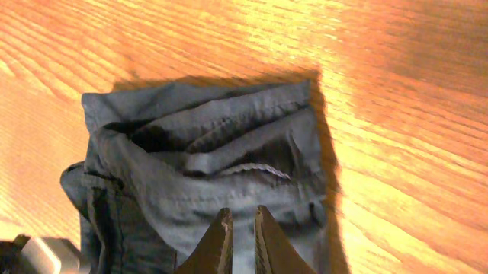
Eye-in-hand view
left or right from the fingertips to the navy garment at pixel (200, 149) = left
the navy garment at pixel (200, 149) axial distance ahead of gripper (inches) = 4
